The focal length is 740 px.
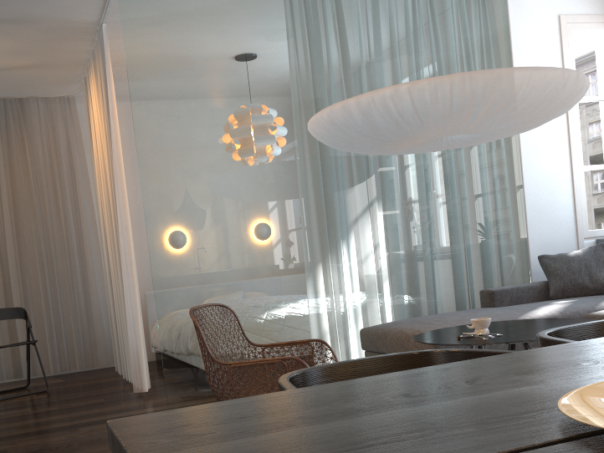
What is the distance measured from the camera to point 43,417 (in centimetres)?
502

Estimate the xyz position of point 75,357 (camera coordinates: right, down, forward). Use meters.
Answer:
(-2.29, 1.32, 7.30)

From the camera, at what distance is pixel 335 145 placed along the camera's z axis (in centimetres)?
418

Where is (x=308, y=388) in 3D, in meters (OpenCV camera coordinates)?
(0.01, 0.27, 1.21)

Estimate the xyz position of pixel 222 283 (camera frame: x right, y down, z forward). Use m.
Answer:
(-0.52, 0.37, 4.82)

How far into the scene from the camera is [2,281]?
23.2 feet

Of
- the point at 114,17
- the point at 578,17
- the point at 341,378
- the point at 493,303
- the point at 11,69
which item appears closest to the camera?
the point at 341,378

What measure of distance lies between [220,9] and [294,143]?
974 mm

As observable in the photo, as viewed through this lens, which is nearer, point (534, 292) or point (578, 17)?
point (534, 292)

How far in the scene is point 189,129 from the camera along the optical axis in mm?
4837

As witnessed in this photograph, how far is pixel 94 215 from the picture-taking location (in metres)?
7.45

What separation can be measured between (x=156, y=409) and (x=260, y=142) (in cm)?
193

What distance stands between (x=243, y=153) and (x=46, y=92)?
3196 millimetres

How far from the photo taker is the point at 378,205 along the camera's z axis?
528 cm

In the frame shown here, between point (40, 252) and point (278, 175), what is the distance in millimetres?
3285

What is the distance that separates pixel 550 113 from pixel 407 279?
70.3 inches

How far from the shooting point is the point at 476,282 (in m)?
5.52

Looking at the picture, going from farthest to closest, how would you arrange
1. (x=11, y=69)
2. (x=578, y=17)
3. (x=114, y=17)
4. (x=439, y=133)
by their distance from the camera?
(x=11, y=69) > (x=578, y=17) > (x=114, y=17) > (x=439, y=133)

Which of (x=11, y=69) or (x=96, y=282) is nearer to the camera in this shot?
(x=11, y=69)

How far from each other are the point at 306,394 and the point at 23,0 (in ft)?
15.0

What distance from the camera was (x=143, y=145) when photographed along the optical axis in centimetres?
472

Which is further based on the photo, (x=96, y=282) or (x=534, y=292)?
(x=96, y=282)

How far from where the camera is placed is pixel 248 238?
16.1 feet
